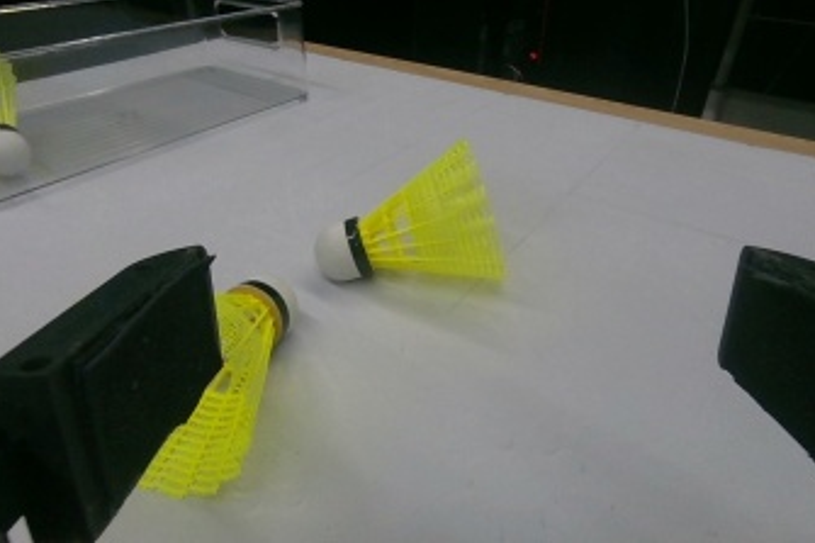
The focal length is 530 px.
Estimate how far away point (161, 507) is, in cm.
15.3
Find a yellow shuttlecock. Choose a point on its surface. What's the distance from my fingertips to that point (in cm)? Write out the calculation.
Where the fingertips would meet: pixel (466, 281), depth ≈ 11.2 cm
Yellow shuttlecock: pixel (198, 461), depth ≈ 14.6 cm
Ahead = object depth - fingertip depth = 14.6 - 11.2 = 3.4 cm
Right of the fingertips ≈ -7.2 cm
Down from the fingertips ≈ 5.2 cm
Total distance = √(ahead² + right² + down²) = √(3.4² + (-7.2)² + 5.2²) = 9.5 cm
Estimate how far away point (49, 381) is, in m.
0.053
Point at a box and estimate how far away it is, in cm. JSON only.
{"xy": [76, 81], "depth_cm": 30.2}
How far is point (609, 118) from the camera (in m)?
0.420
